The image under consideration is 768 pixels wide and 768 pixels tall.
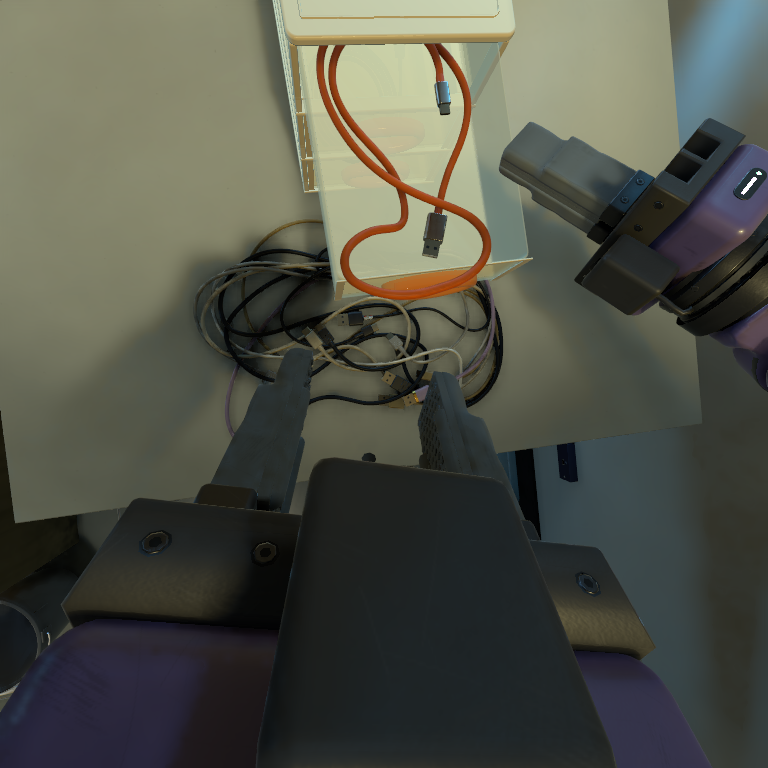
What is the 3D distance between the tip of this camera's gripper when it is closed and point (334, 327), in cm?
26.3

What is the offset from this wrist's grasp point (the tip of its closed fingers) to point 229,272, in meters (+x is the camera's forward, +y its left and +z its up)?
(0.215, 0.150, 0.115)

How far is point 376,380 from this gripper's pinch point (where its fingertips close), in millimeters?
259

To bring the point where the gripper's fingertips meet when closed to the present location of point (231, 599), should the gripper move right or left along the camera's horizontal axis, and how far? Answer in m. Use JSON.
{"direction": "left", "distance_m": 0.017}

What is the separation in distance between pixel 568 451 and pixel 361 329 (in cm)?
77.9

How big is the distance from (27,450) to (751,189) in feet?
1.889

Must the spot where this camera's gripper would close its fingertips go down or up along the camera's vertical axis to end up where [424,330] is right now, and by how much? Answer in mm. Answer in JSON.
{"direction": "up", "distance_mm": 64}

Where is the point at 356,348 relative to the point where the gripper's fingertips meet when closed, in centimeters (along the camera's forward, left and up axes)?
(24.6, 2.4, 4.1)

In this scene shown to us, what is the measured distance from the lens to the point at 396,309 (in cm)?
41.3

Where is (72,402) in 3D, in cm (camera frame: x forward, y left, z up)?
(36.8, 31.2, -1.9)

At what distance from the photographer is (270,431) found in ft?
0.334

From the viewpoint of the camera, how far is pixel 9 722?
0.134ft

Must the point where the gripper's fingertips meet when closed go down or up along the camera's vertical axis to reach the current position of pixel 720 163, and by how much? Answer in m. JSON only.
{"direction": "up", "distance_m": 0.107}

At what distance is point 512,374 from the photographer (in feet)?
1.453

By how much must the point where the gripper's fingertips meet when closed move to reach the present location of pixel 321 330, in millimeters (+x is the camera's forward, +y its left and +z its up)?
(232, 60, 59)

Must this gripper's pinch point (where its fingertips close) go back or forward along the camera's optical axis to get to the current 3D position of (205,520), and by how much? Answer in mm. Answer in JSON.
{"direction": "back", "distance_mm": 92}

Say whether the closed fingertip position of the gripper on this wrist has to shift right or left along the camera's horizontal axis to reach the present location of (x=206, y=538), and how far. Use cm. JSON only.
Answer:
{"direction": "left", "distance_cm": 2.4}

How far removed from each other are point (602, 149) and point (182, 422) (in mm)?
593

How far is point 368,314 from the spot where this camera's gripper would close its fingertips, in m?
0.269

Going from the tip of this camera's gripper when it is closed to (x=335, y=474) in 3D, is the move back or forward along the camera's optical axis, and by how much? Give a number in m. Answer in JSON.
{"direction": "back", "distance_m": 0.106}
